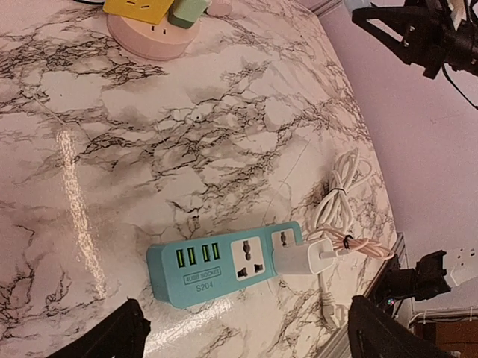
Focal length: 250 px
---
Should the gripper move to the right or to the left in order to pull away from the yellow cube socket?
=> Right.
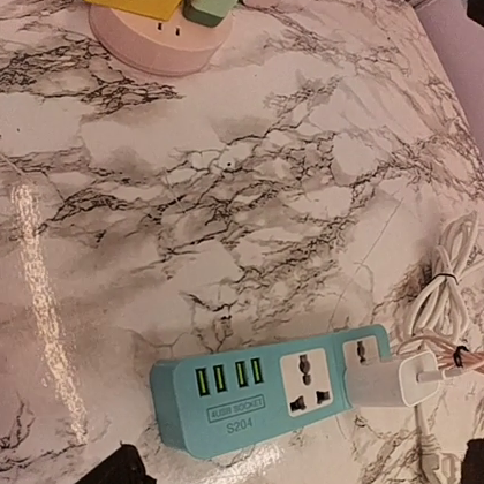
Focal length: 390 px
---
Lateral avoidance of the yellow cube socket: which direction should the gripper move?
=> Right.
